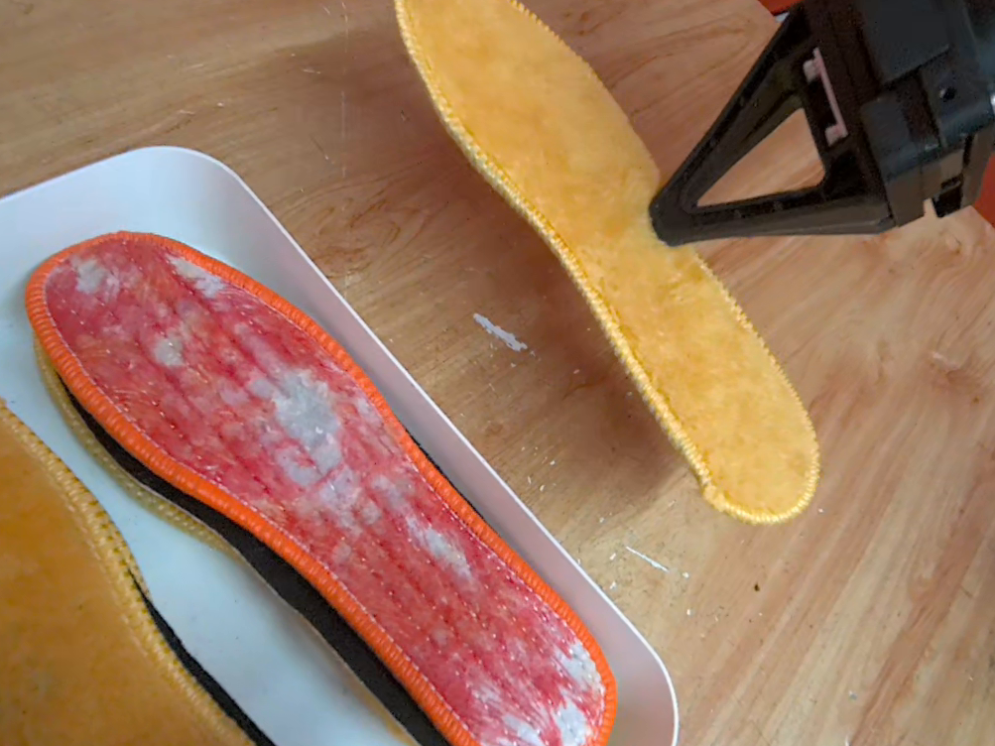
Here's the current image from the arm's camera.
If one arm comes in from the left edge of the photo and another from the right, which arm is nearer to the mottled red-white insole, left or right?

left

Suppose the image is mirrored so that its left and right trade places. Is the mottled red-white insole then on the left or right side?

right

